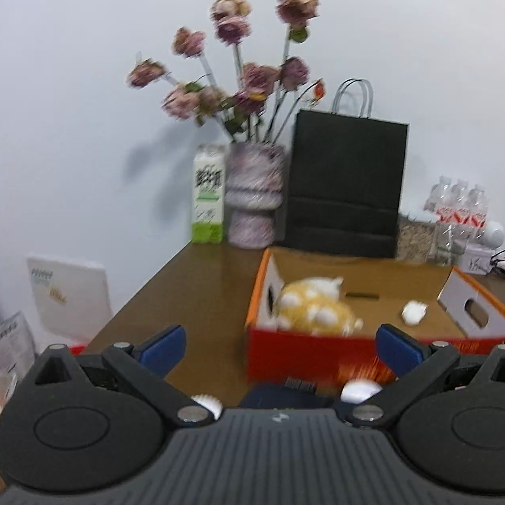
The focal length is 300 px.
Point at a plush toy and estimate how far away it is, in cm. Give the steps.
Position in the image: (309, 305)
Edges: (274, 307), (349, 307)
Span in the image = 349 - 274 = 75 px
Actual span ≈ 9.4 cm
Distance = focal length × actual span / span in the image = 300 × 9.4 / 75 = 37.6 cm
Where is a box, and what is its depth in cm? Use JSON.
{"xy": [464, 316], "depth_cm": 40.4}
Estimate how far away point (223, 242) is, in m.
0.73
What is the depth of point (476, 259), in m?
0.66
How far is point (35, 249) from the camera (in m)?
0.88
